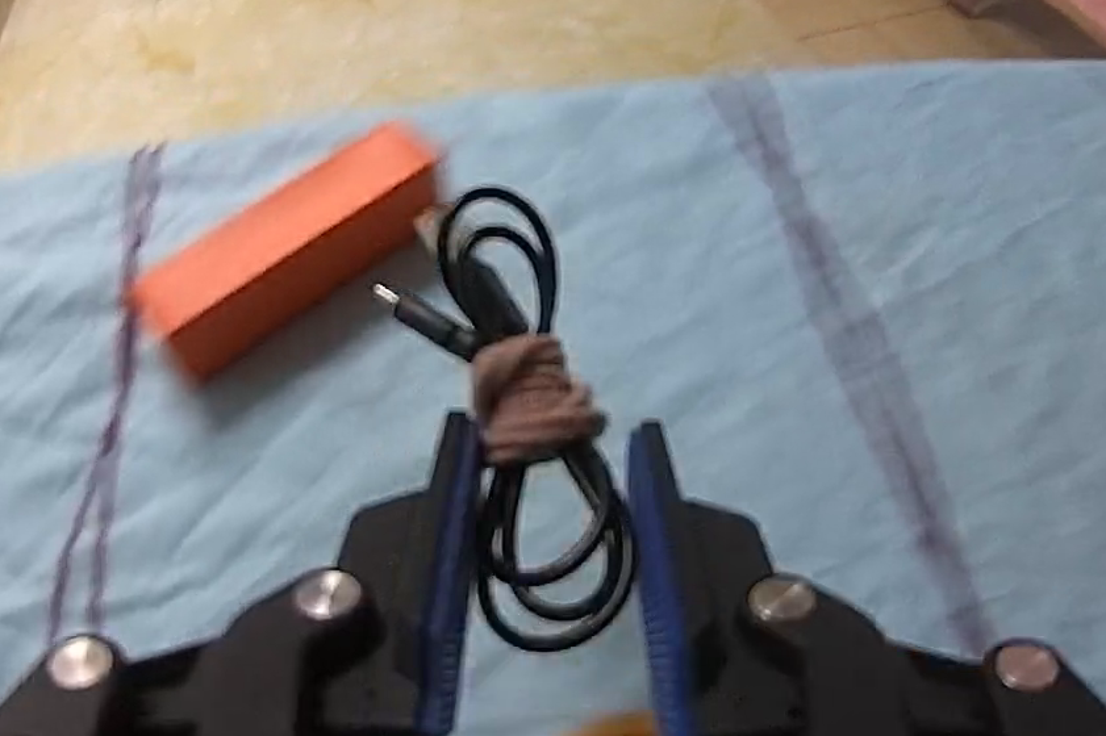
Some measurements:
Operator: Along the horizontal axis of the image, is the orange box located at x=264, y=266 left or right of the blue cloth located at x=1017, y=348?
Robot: left
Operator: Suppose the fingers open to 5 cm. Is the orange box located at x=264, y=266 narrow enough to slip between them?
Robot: yes
